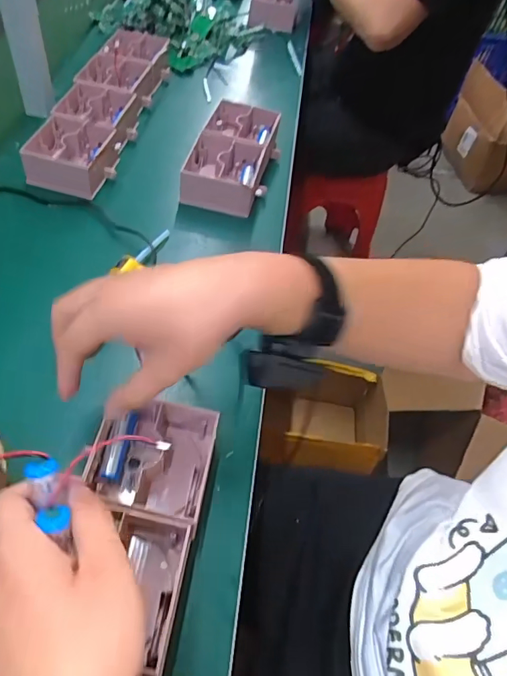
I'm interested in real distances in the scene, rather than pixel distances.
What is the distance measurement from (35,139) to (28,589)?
582 mm

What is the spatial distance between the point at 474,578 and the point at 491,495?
65 mm

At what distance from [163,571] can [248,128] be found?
0.652 meters

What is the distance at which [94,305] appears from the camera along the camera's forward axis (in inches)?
12.25

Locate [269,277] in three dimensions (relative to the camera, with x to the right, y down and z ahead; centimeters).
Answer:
(0.9, -4.1, 33.2)

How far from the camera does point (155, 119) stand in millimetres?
763

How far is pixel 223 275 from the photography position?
1.051ft

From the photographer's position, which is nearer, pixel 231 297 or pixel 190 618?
pixel 231 297

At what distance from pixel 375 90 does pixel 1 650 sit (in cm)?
137.1

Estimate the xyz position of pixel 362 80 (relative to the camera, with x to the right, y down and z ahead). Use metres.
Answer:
(0.254, -0.622, 1.201)

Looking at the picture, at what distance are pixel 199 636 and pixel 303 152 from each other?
1.249 metres

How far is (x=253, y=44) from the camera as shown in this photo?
3.094 feet

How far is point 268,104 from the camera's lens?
3.050 ft

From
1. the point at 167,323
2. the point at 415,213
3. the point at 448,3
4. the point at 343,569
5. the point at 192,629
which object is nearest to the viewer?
the point at 167,323

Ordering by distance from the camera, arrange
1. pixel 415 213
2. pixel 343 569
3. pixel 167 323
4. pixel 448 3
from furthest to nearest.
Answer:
pixel 415 213 > pixel 448 3 > pixel 343 569 > pixel 167 323

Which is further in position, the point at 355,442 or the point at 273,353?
the point at 355,442

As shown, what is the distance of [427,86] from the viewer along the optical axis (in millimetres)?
1351

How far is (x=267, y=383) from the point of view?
369mm

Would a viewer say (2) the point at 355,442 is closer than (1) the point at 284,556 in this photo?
No

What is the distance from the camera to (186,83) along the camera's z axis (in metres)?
0.846

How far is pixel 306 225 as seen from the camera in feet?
5.732

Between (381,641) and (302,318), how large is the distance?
27.1 cm

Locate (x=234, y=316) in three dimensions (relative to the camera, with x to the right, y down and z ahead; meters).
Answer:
(-0.015, -0.014, 0.326)
